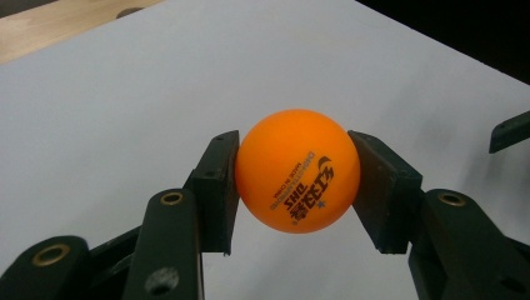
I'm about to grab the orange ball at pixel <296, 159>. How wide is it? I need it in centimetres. ~4.0 centimetres
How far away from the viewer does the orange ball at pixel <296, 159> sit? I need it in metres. ~0.082 metres
